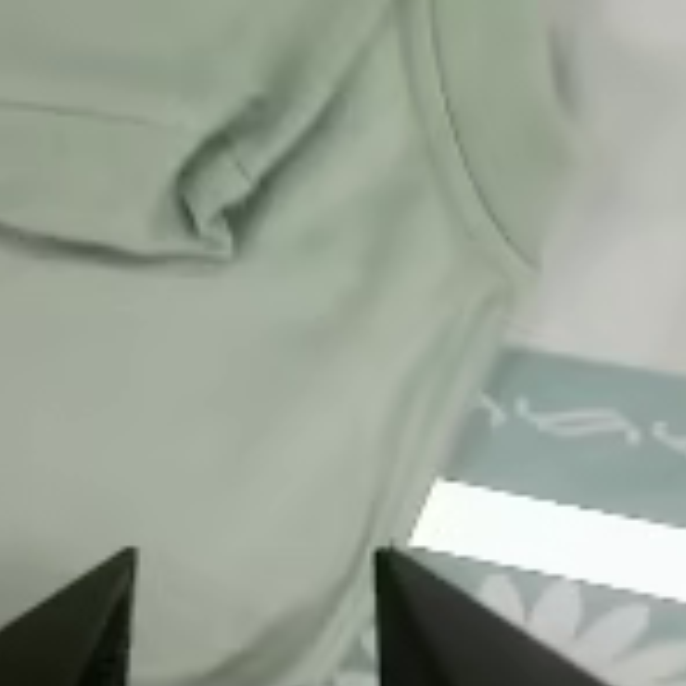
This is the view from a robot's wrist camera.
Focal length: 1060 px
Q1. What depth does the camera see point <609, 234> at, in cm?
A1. 26.3 centimetres

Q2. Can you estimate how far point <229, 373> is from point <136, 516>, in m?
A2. 0.063 metres

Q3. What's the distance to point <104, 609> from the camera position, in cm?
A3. 16.0 centimetres

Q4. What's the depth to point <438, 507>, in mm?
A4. 311 millimetres

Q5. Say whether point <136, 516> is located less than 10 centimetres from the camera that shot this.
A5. Nope

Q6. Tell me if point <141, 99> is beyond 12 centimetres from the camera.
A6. Yep

